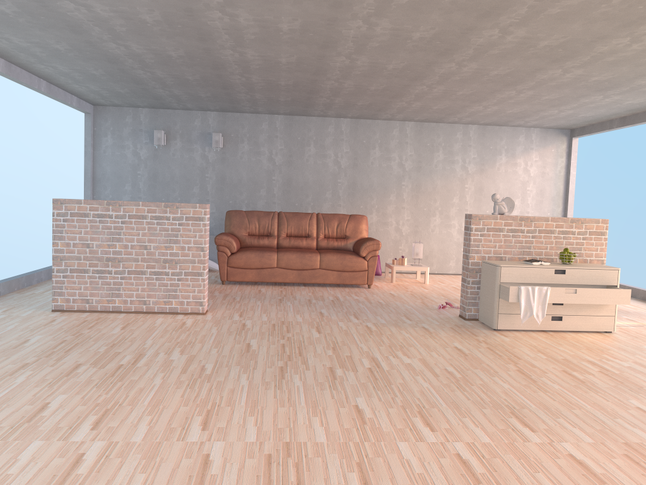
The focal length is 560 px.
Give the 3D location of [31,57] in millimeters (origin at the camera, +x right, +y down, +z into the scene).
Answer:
(-2957, -1876, 5670)

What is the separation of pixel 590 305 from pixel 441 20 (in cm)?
294

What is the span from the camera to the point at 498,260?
5.55m

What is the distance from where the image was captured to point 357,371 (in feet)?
12.2

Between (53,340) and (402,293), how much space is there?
417 centimetres

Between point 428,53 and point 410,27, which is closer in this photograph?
point 410,27

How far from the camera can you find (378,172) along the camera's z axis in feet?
29.7

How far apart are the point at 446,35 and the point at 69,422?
3.76 metres

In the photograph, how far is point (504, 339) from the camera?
4.82 m

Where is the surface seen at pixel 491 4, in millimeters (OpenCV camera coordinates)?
(1121, -1583, 3729)

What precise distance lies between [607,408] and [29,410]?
3159 millimetres

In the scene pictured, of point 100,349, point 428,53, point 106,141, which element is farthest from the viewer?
point 106,141

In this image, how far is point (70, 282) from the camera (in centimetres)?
523

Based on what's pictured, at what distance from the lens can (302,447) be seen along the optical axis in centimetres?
255

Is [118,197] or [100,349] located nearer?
[100,349]

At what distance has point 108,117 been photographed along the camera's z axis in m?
8.66

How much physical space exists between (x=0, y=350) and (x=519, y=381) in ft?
11.6

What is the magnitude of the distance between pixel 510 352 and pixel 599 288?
122cm

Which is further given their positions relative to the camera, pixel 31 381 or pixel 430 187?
pixel 430 187

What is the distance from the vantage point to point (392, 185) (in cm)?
909

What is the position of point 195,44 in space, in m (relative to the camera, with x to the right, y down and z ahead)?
(-1.13, -1.76, 4.97)

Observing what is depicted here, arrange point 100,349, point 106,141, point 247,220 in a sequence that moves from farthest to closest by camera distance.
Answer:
point 106,141 → point 247,220 → point 100,349

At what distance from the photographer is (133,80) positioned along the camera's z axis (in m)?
6.63
